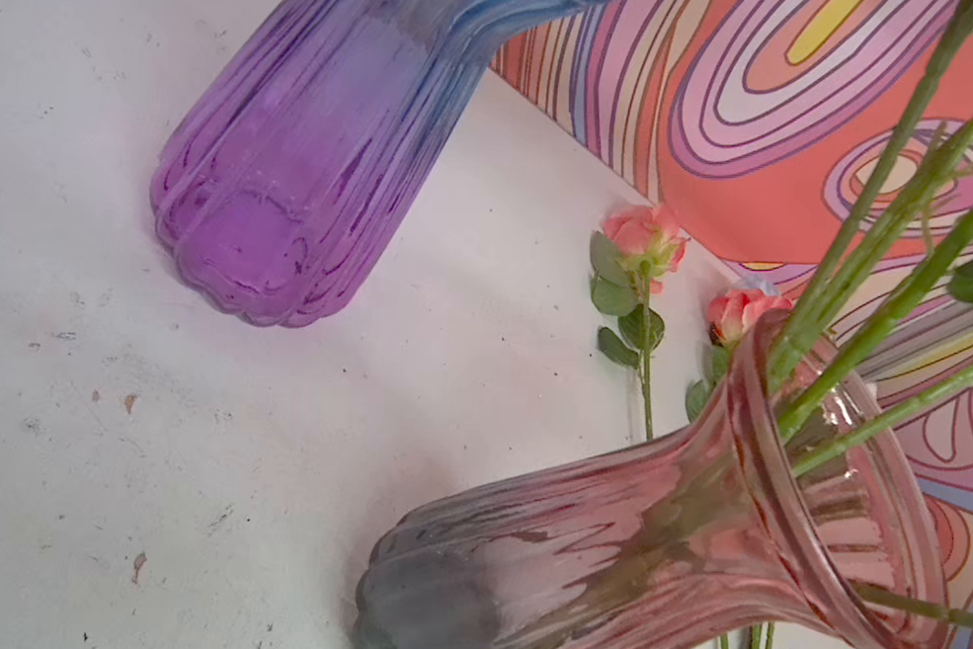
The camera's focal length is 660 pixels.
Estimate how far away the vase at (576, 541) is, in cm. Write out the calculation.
Real size ≈ 21.8 cm
Edges: (359, 583), (911, 477)
Size in pixels = √((911 − 359)² + (583 − 477)²) = 562 px
Distance = focal length × real size / size in pixels = 660 × 21.8 / 562 = 25.6 cm
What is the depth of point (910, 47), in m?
0.630
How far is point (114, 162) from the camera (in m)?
0.316
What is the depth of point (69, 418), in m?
0.259
